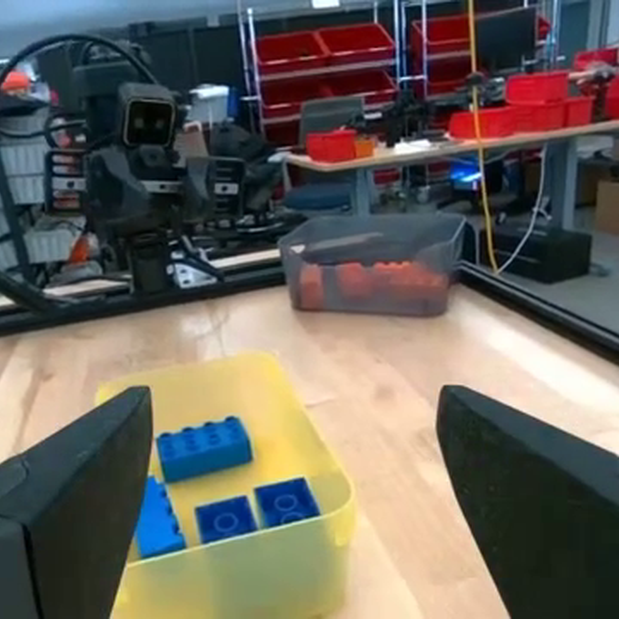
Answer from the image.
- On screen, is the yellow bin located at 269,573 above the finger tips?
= no
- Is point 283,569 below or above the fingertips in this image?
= below
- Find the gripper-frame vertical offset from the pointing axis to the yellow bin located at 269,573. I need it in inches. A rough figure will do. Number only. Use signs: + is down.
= 5
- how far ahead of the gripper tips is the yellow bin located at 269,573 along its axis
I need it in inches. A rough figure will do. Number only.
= 4
